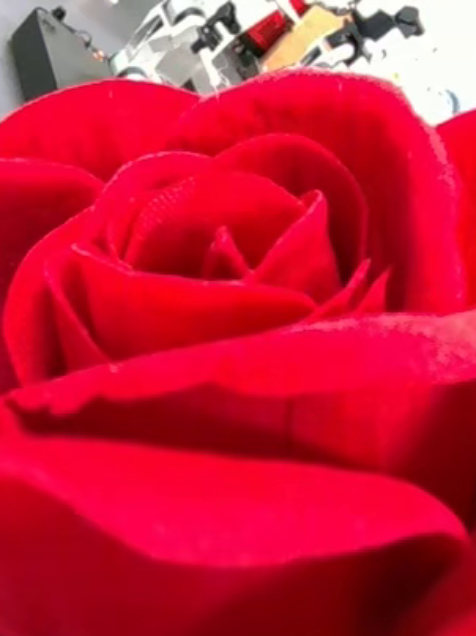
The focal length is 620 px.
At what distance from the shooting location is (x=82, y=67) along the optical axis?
8.526 feet

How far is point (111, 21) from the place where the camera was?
12.250 ft

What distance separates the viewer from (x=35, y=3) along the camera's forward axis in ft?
9.91

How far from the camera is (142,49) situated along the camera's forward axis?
2571 mm

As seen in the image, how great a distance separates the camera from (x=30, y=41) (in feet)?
8.22
